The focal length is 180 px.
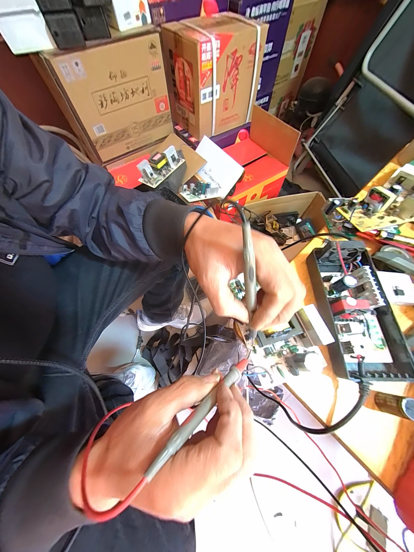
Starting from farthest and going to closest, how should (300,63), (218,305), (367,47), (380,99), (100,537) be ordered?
(300,63) → (367,47) → (380,99) → (100,537) → (218,305)

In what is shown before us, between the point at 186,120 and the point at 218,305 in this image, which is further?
the point at 186,120

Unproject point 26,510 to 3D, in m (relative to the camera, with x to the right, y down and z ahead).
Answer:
(-0.148, 0.192, 0.150)

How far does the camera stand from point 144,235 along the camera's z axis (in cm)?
24.2

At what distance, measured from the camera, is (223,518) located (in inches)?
21.86

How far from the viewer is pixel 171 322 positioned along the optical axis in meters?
0.711

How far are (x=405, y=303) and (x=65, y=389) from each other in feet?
1.825

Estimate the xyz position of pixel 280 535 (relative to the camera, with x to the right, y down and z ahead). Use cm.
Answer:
(21.5, 75.4, 53.2)

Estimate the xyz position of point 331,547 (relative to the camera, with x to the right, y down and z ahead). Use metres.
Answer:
(0.359, 0.780, 0.527)

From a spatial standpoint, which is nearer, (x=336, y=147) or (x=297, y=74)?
(x=336, y=147)

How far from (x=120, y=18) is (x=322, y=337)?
0.999 meters

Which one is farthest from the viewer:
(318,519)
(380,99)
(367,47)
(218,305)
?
(367,47)

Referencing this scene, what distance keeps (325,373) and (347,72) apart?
1.223 meters

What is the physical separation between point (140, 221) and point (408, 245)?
1.334 ft

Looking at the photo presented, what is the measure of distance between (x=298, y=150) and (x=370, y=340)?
118.7 cm

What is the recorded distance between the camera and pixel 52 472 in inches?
6.29

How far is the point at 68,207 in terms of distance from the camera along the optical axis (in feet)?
0.800

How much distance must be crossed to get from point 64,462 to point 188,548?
25.8 centimetres

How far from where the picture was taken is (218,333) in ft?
1.317

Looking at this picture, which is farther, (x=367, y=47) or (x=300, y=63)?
(x=300, y=63)

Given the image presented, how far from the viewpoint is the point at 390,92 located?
23.24 inches

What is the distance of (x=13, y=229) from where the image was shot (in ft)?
0.686

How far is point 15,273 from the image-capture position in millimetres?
235
